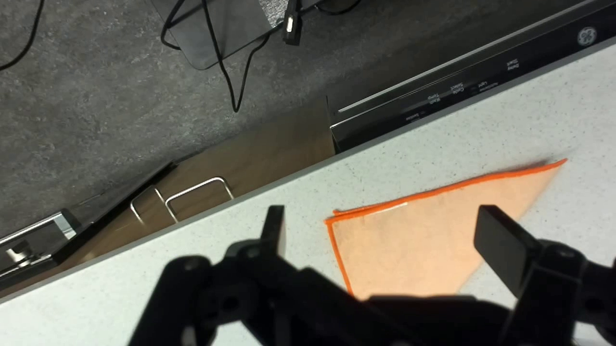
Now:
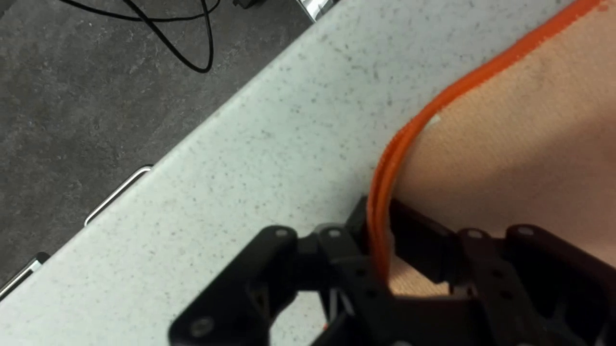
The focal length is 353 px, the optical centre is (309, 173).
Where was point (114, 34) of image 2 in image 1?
[125, 27]
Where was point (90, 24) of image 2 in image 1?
[105, 12]
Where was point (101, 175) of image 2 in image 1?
[77, 143]
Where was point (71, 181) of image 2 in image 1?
[45, 143]
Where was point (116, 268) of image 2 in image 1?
[227, 231]
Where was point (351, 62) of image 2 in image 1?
[353, 174]
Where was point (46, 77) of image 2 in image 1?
[47, 45]
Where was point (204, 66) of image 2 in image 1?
[201, 74]
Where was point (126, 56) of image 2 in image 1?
[131, 48]
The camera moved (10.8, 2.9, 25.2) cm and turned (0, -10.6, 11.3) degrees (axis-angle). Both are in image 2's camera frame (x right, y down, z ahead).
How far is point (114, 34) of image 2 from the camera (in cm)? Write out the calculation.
Same point in image 1: (125, 27)
Lens distortion: small
With the camera's turn undone = (125, 27) rotated by (0, 10.6, -11.3) degrees = (179, 68)
Disparity in x = 179 - 114 = 65 px
Pixels from centre = 179 - 309 = -130 px
Depth = (focal length * move right - pixels from centre * move ahead) / disparity = (353 * 10.8 - (-130) * 25.2) / 65 = (3812.4 - (-3276)) / 65 = 7088.4 / 65 = 109.1 cm
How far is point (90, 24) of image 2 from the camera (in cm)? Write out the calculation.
Same point in image 1: (105, 12)
Lens distortion: small
With the camera's turn undone = (105, 12) rotated by (0, 10.6, -11.3) degrees = (160, 59)
Disparity in x = 160 - 90 = 70 px
Pixels from centre = 160 - 309 = -149 px
Depth = (focal length * move right - pixels from centre * move ahead) / disparity = (353 * 10.8 - (-149) * 25.2) / 70 = (3812.4 - (-3754.8)) / 70 = 7567.2 / 70 = 108.1 cm
